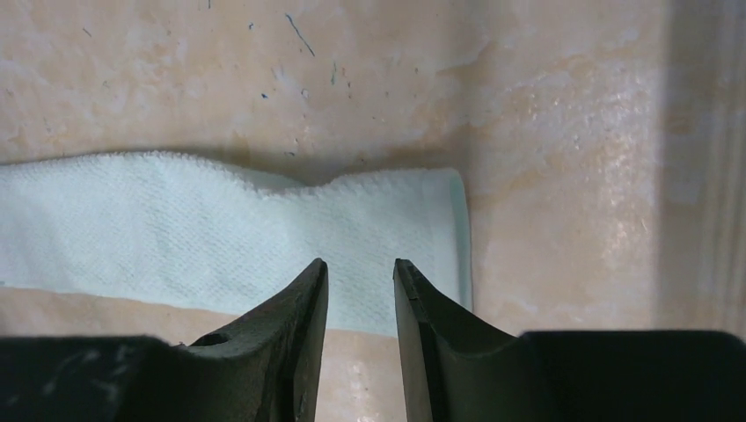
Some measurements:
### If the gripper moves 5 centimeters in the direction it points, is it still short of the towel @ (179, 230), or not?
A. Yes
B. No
A

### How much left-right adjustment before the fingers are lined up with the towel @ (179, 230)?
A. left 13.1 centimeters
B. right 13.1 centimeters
A

